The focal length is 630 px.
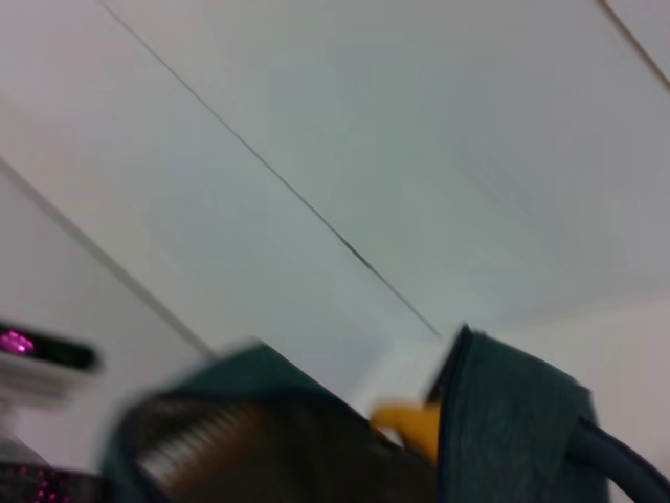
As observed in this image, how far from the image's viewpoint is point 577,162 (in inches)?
16.45

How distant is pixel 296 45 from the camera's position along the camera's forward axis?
480 millimetres

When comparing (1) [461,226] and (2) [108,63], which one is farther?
(2) [108,63]

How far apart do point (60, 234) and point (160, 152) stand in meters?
0.73

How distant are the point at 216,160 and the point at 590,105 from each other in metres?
0.41

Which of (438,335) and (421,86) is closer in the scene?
(421,86)

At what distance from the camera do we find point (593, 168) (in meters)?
0.41

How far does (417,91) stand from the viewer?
1.463ft

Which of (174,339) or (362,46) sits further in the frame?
(174,339)

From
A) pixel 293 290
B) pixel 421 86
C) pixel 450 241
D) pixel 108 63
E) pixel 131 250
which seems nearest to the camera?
pixel 421 86

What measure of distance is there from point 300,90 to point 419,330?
0.985 feet

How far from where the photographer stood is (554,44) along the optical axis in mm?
368

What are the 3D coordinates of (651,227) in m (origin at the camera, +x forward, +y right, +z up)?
(0.422, 0.204, 0.018)

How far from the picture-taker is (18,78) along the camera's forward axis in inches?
33.25

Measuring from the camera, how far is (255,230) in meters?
0.75

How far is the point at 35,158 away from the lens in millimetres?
1112

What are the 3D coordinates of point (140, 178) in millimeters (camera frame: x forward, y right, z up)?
(851, -268, 101)

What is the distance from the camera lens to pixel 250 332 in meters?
1.07

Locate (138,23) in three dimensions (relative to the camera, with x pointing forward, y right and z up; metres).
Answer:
(0.579, -0.184, 0.209)

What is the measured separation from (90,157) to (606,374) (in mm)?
748

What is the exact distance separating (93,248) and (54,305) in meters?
0.14

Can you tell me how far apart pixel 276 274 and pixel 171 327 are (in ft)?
2.25

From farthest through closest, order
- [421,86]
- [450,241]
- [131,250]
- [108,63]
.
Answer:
[131,250], [108,63], [450,241], [421,86]
